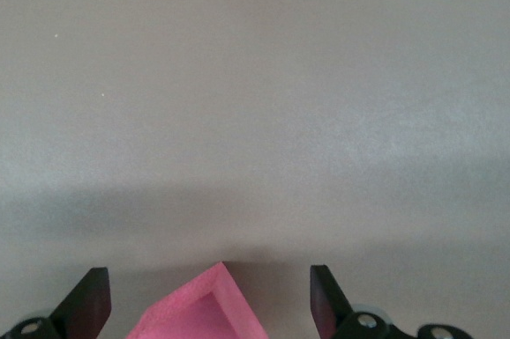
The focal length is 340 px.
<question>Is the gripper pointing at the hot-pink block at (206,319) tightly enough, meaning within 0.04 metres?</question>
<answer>yep</answer>
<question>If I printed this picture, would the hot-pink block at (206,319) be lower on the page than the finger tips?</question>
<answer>yep</answer>
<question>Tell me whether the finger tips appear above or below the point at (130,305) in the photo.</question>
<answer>above</answer>
